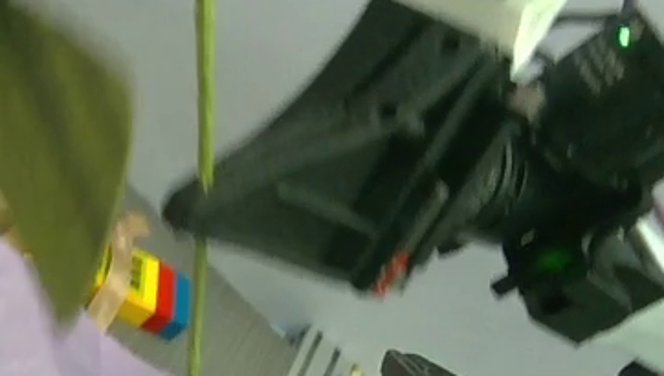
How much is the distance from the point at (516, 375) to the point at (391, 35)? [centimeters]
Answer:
~68.3 centimeters
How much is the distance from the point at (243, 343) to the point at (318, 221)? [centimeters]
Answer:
~58.1 centimeters
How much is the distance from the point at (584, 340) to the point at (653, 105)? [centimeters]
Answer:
~12.7 centimeters
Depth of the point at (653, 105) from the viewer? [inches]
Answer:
~14.2 inches
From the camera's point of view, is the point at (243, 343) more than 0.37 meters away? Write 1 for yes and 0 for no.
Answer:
1
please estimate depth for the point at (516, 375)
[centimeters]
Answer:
~91.4 centimeters
